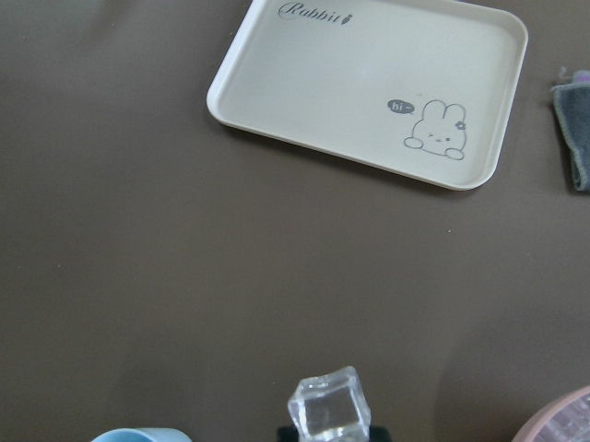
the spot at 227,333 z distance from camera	38.7 centimeters
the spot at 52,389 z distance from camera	38.8 centimeters
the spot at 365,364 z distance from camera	36.6 centimeters
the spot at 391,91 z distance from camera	44.7 centimeters
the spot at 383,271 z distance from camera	39.0 centimeters
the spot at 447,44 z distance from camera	45.7 centimeters
